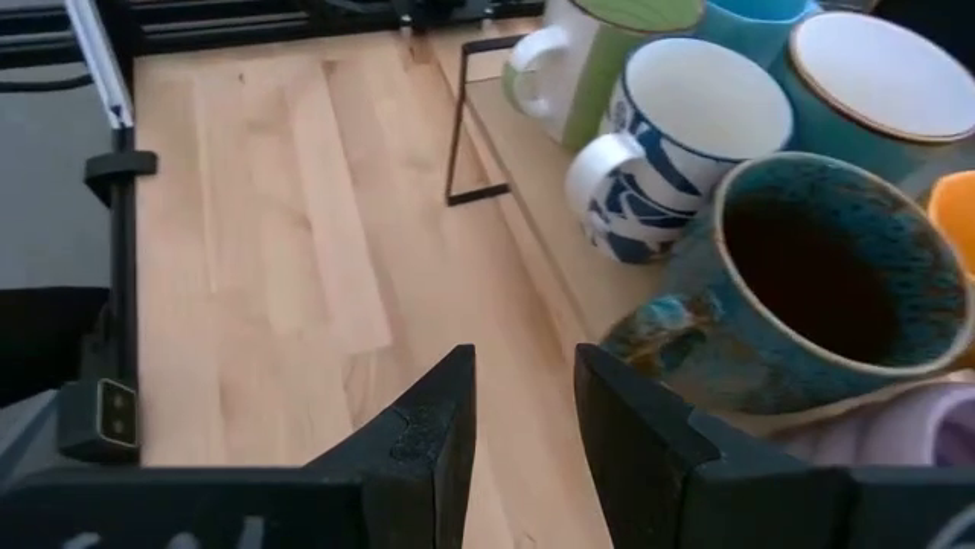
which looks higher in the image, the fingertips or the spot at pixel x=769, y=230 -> the spot at pixel x=769, y=230
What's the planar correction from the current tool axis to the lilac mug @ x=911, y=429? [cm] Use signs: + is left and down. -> [-13.4, 5.0]
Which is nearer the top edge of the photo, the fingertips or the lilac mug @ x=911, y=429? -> the fingertips
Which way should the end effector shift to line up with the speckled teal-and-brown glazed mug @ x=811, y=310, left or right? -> right
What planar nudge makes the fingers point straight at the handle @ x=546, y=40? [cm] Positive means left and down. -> [-2.5, -8.4]
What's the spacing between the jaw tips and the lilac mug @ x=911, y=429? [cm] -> 14.9
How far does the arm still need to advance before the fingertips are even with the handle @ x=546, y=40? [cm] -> 21.8
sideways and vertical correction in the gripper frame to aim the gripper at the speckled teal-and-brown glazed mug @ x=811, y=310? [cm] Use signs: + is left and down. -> [-15.0, 4.4]
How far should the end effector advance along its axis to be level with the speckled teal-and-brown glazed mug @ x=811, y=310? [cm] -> 12.4
